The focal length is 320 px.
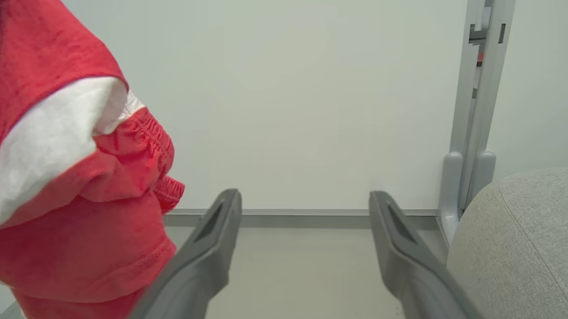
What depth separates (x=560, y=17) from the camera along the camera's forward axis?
1.758ft

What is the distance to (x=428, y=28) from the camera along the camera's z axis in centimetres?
58.9

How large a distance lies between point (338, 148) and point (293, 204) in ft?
0.639

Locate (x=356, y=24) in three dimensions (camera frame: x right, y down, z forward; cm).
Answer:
(13.9, -25.5, 60.9)

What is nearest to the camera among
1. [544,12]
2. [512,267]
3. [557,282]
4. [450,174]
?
[557,282]

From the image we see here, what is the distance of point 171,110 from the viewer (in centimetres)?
76.2

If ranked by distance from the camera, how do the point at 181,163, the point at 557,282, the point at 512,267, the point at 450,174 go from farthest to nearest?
1. the point at 181,163
2. the point at 450,174
3. the point at 512,267
4. the point at 557,282

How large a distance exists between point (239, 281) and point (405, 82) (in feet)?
1.840

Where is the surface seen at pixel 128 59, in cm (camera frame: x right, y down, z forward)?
(-34.3, -22.0, 72.3)

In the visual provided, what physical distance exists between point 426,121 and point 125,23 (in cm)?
66.6

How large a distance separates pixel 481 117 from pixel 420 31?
0.715 feet

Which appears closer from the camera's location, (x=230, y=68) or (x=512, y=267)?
(x=512, y=267)

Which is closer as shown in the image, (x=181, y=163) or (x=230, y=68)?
(x=230, y=68)

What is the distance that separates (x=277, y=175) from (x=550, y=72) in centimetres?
58.9

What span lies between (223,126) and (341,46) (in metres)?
0.318

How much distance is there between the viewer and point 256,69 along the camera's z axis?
68.2 cm

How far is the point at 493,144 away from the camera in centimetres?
65.4

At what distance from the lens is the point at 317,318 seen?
0.614 m

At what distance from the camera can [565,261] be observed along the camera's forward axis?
0.271 m

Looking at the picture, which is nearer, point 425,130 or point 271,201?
point 425,130

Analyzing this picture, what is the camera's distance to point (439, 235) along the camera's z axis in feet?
2.495

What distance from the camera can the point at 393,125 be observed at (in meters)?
0.680

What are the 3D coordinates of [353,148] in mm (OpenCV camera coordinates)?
(157, -25, 720)
